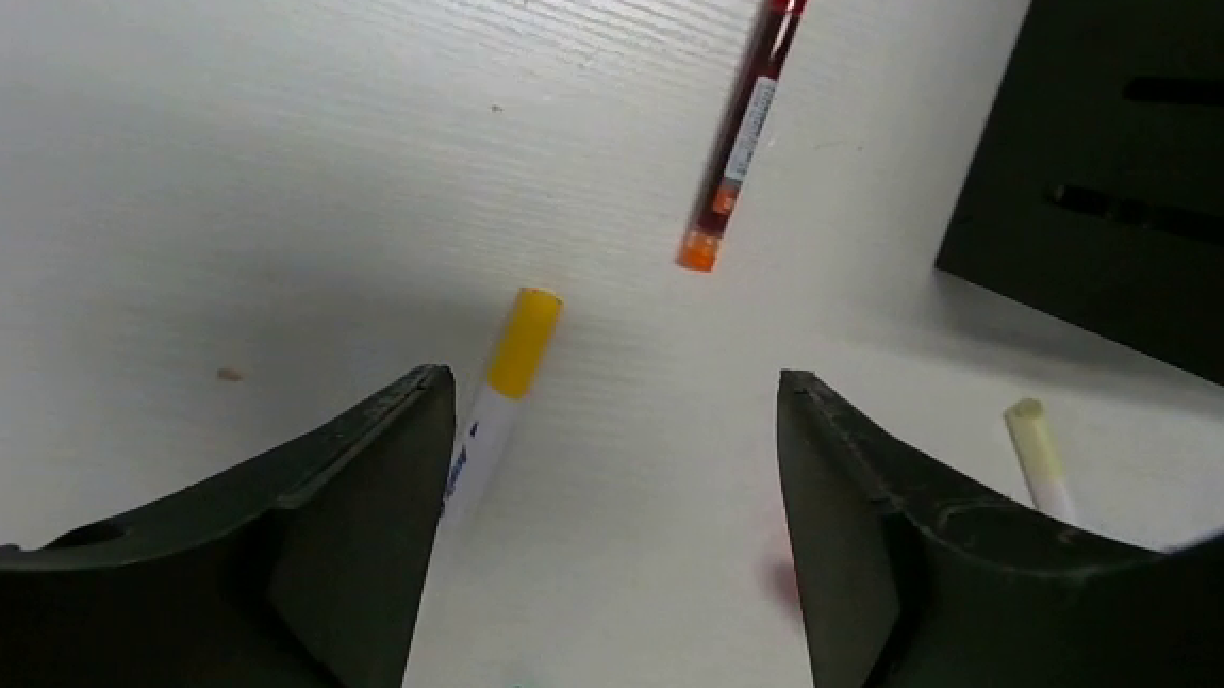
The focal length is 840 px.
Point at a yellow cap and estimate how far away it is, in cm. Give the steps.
Pixel: (522, 346)
Opposite edges: (503, 395), (543, 292)
Apparent size = √((543 − 503)² + (395 − 292)²) = 110 px
Physical size ≈ 3.3 cm
Distance = focal length × physical size ÷ apparent size = 840 × 3.3 ÷ 110 = 25.2 cm
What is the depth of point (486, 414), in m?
0.248
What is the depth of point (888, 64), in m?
0.255
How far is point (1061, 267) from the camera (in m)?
0.229
